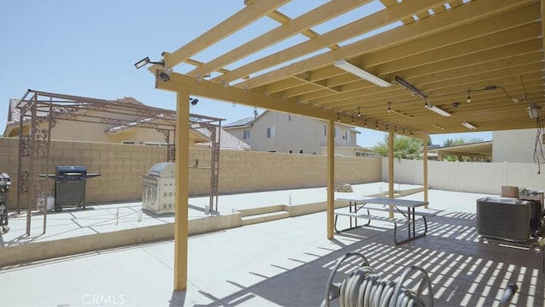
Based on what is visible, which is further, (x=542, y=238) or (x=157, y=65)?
(x=542, y=238)

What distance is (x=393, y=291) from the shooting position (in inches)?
79.0

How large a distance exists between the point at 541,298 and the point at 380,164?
1627 cm

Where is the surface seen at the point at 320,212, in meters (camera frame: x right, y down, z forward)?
(1.50, 1.83, 8.90)

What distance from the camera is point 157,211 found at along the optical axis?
632 centimetres

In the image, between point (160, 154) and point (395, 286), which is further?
point (160, 154)

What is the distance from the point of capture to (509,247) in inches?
209

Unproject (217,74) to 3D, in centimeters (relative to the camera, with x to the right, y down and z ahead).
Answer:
(-77, -110, 400)

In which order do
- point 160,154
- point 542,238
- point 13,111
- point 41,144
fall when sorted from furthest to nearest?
point 13,111 > point 160,154 > point 41,144 > point 542,238

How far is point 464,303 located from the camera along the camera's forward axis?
124 inches

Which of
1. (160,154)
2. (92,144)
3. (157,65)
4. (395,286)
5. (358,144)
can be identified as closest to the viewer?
(395,286)

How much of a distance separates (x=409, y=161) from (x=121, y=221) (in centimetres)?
1695

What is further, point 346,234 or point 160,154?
point 160,154

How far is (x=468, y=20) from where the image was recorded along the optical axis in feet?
7.55

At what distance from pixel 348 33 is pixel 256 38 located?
88 cm

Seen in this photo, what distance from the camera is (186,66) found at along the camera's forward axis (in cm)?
373

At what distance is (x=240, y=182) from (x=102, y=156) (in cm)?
489

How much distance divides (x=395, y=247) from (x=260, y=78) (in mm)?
3865

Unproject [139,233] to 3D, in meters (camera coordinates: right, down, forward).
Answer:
(-2.39, 1.44, 5.16)

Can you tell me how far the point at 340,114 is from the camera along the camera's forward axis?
618 centimetres

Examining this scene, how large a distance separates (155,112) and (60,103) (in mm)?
1662

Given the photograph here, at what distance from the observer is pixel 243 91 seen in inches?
168

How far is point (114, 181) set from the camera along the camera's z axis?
25.8 ft
